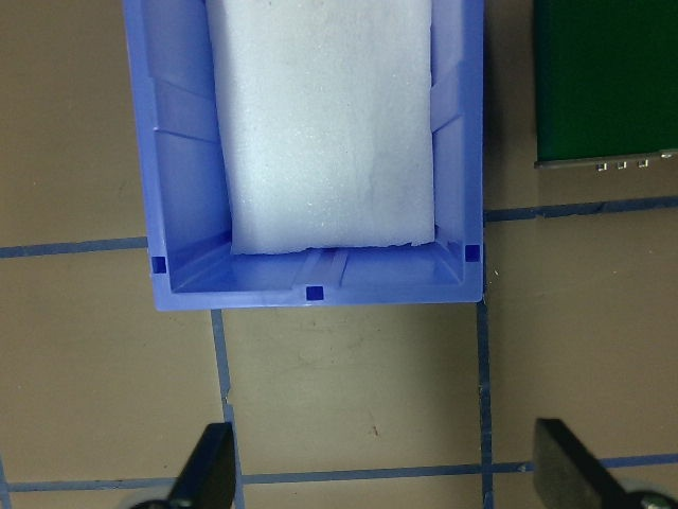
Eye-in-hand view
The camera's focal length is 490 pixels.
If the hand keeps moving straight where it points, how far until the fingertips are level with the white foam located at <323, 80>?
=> 238 millimeters
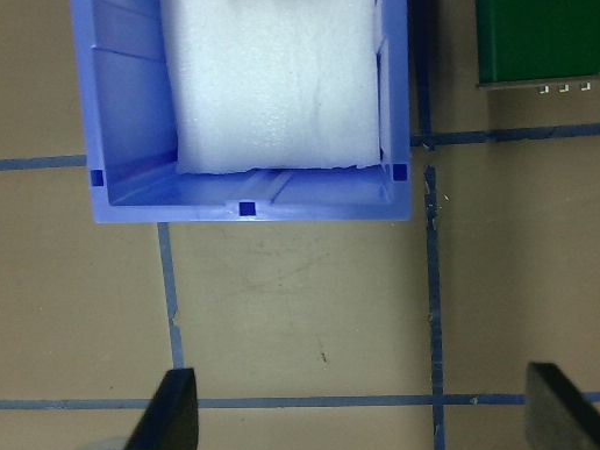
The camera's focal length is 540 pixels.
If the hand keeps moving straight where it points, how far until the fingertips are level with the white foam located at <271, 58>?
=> 280 millimeters
